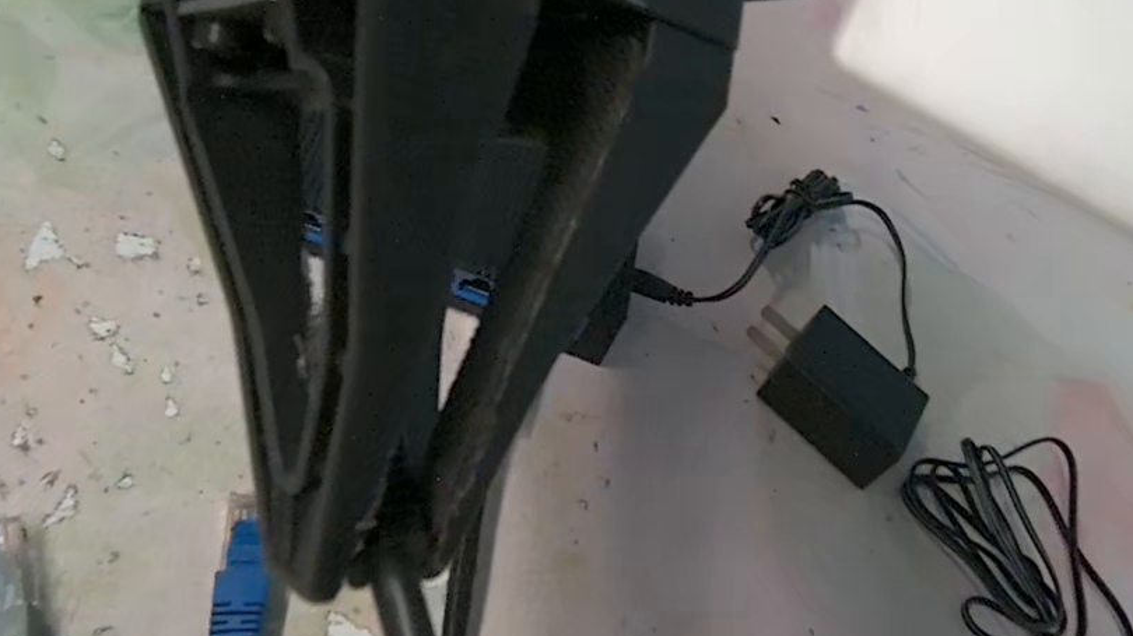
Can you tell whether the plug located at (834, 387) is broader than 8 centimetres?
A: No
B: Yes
A
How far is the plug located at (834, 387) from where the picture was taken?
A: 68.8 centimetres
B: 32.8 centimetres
B
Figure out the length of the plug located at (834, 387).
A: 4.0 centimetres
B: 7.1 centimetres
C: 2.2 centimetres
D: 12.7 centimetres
B
